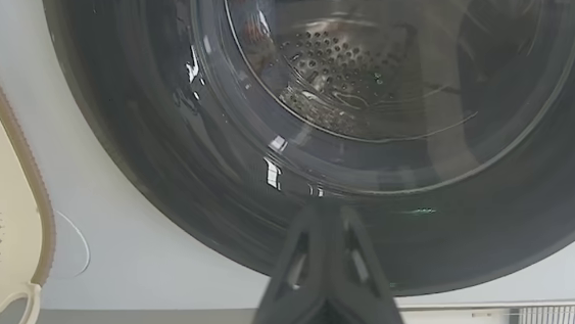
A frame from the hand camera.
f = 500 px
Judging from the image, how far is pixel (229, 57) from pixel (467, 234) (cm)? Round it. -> 26 centimeters.
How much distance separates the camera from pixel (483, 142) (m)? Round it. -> 0.41 meters.
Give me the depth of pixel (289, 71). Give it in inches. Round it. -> 17 inches.
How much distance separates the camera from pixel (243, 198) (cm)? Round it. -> 45 centimeters.
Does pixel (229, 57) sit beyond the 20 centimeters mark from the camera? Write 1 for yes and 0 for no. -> 1
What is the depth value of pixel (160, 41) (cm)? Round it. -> 39 centimeters.
